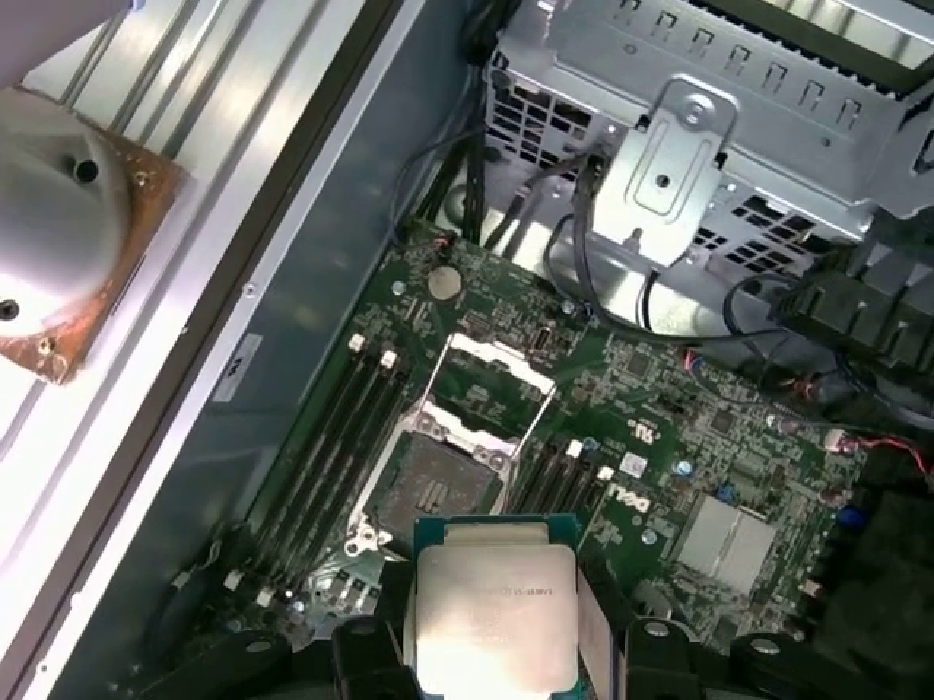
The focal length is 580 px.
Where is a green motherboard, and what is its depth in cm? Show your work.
Location: (469, 394)
Edges: (309, 397), (776, 629)
Size in the image = √((776 - 309)² + (629 - 397)²) = 521 px
Real size ≈ 29.7 cm
Depth = focal length · real size / size in the image = 580 · 29.7 / 521 = 33.1 cm
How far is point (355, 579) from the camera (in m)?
0.329
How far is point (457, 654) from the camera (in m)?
0.150
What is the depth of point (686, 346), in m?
0.333
